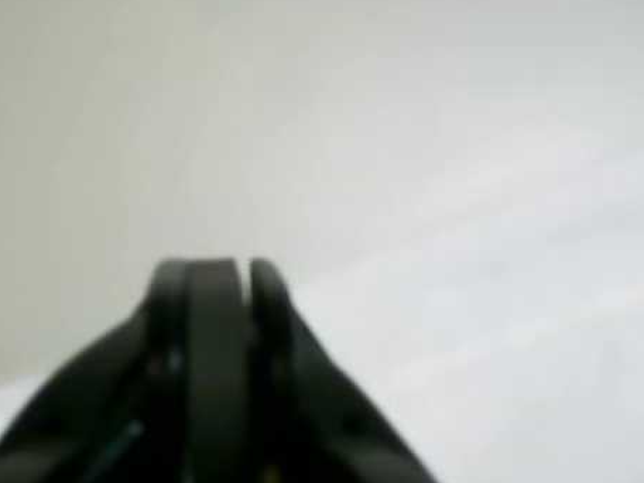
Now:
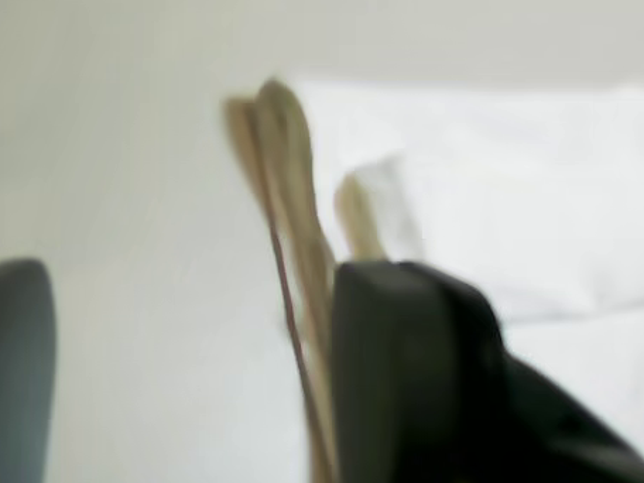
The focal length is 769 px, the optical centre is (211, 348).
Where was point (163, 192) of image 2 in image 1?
[115, 67]
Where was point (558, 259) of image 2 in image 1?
[621, 67]
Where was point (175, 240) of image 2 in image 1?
[133, 122]
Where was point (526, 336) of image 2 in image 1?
[569, 175]
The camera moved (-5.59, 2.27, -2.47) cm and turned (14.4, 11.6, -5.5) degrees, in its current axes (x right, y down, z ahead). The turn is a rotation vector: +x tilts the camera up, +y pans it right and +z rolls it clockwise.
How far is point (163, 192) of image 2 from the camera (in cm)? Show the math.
In image 1: (115, 67)
Lens distortion: small
With the camera's turn undone = (115, 67) rotated by (-14.4, -11.6, 5.5) degrees = (-21, 250)
Shift in x = -21 - 163 = -184 px
Pixels from centre = -21 - 211 = -232 px
Depth = (focal length * move right - pixels from centre * move ahead) / shift = (769 * (-5.59) - (-232) * (-2.47)) / (-184) = (-4298.71 - 573.04) / (-184) = -4871.75 / (-184) = 26.5 cm
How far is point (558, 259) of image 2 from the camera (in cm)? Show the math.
In image 1: (621, 67)
Lens distortion: small
With the camera's turn undone = (621, 67) rotated by (-14.4, -11.6, 5.5) degrees = (436, 313)
Shift in x = 436 - 558 = -122 px
Pixels from centre = 436 - 211 = 225 px
Depth = (focal length * move right - pixels from centre * move ahead) / shift = (769 * (-5.59) - 225 * (-2.47)) / (-122) = (-4298.71 - (-555.75)) / (-122) = -3742.96 / (-122) = 30.7 cm
